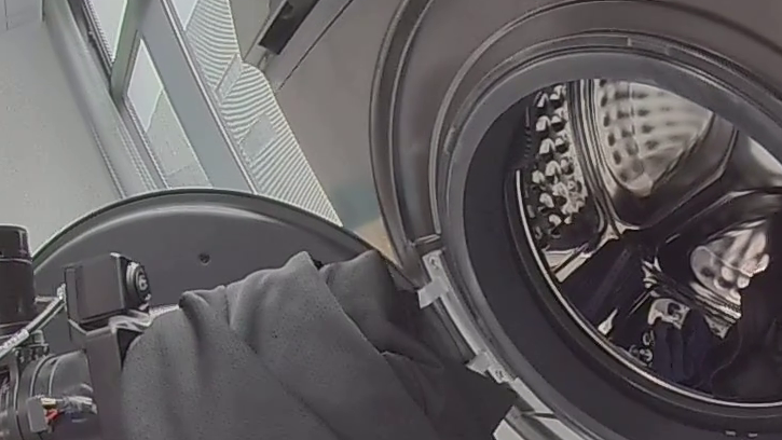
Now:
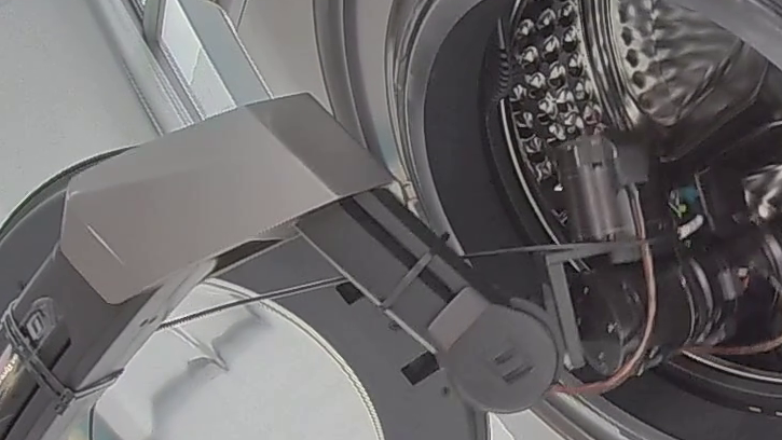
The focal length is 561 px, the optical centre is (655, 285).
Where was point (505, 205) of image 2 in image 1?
[511, 257]
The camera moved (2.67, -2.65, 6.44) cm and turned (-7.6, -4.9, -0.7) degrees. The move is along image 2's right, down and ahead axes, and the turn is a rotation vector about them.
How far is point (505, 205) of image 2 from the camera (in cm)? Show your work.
In image 1: (511, 257)
Lens distortion: small
Without the rotation = (511, 257) rotated by (7.6, 4.9, 0.7) degrees = (560, 181)
Shift in x = 560 - 505 = 55 px
Pixels from centre = 560 - 655 = -95 px
Depth = (focal length * move right - pixels from centre * move ahead) / shift = (561 * 2.67 - (-95) * 6.44) / 55 = (1497.87 - (-611.8)) / 55 = 2109.67 / 55 = 38.4 cm
